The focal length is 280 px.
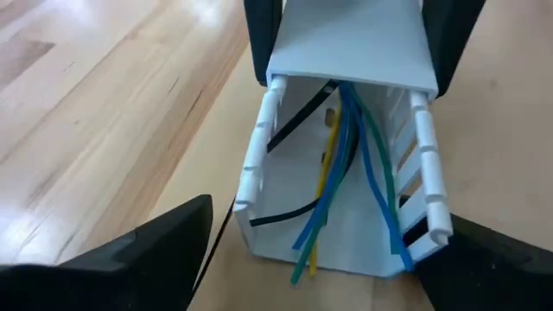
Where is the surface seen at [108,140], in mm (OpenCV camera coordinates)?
(-103, -11, 168)

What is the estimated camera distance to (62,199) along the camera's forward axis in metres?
0.148

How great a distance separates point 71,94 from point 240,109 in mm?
121

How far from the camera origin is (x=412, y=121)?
0.101 metres

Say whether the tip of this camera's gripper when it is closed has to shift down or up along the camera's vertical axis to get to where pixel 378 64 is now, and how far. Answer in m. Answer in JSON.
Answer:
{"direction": "up", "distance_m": 0.054}

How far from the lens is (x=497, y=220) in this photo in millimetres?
131

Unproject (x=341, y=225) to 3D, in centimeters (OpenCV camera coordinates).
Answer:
(2.9, 3.1, 12.9)

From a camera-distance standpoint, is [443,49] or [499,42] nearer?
[443,49]

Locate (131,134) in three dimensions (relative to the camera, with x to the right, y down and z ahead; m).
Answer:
(-0.090, -0.015, 0.169)

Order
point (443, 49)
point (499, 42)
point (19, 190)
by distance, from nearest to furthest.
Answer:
point (443, 49) < point (19, 190) < point (499, 42)

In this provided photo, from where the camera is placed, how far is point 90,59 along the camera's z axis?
0.211 metres

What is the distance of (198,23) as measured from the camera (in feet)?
0.751

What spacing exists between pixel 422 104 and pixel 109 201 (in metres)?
0.153

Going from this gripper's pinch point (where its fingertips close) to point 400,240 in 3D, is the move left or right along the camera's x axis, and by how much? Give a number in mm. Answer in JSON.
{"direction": "right", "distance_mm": 33}

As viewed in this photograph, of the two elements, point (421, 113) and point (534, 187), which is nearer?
point (421, 113)

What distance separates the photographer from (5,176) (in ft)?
0.514

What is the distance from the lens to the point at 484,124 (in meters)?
0.161

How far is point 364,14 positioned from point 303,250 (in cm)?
10.3

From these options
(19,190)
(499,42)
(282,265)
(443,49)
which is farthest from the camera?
(499,42)

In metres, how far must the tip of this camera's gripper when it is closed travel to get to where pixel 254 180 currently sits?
0.031

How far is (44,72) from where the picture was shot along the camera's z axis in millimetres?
205

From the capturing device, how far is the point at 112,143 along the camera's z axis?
6.53 inches

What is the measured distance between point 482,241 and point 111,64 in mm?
240

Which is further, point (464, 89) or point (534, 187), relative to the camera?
point (464, 89)

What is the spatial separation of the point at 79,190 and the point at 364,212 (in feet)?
0.491

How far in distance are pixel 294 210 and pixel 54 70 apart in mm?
210

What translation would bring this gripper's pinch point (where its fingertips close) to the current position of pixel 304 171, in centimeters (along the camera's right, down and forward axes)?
(0.3, -1.3, 3.4)
